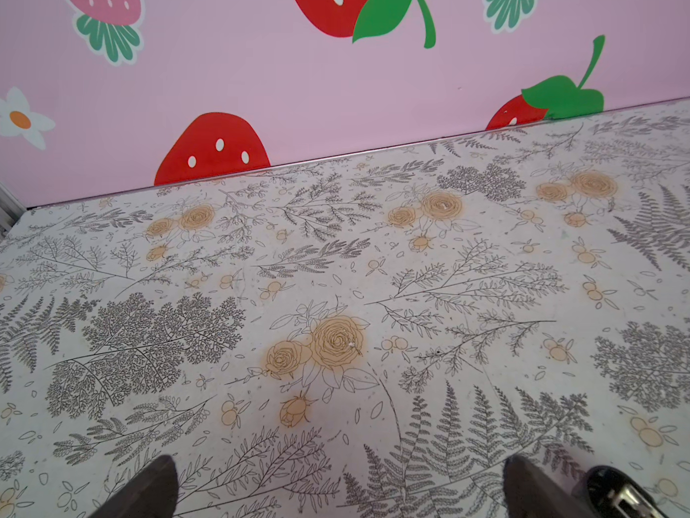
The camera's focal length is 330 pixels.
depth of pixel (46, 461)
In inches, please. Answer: Around 8.5 inches.
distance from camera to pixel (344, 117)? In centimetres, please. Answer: Around 42.5 centimetres.
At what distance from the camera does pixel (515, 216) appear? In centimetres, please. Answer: The camera is 31.7 centimetres from pixel (515, 216).
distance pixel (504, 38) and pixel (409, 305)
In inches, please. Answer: roughly 12.4 inches
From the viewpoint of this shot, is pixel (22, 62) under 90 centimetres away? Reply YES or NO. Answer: YES
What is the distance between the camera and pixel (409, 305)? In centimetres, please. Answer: Depth: 26.6 centimetres.
